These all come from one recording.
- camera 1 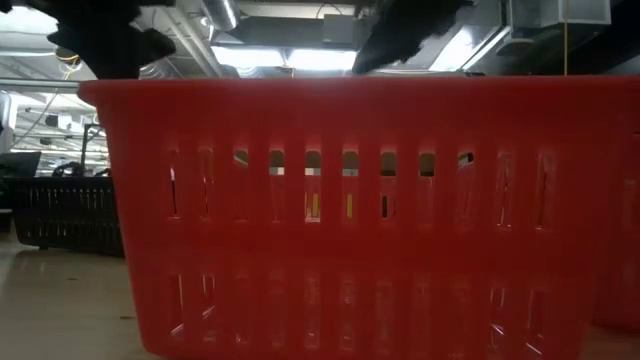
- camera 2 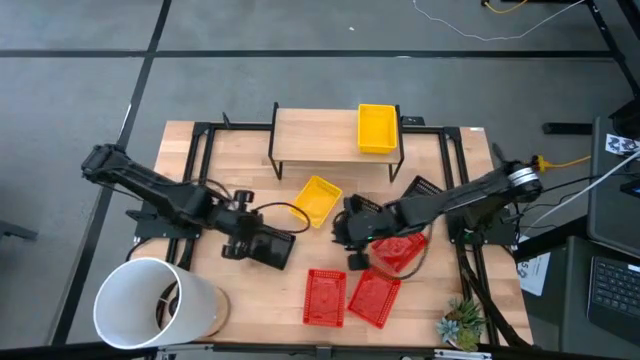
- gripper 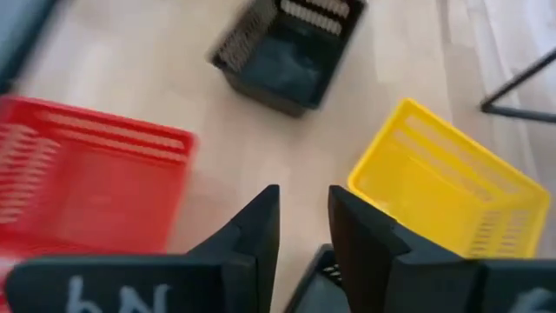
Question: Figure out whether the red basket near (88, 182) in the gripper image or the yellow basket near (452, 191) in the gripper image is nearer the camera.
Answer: The red basket.

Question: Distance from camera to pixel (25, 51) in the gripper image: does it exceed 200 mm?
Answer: Yes.

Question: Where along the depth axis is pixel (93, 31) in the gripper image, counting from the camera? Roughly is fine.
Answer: About 321 mm.

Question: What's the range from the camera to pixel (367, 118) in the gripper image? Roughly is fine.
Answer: About 321 mm.

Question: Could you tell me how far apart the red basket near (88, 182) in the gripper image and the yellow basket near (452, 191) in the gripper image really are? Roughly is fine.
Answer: About 363 mm.

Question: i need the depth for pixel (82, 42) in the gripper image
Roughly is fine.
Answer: About 314 mm.

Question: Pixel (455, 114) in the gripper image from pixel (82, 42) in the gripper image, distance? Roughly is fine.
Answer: About 444 mm.

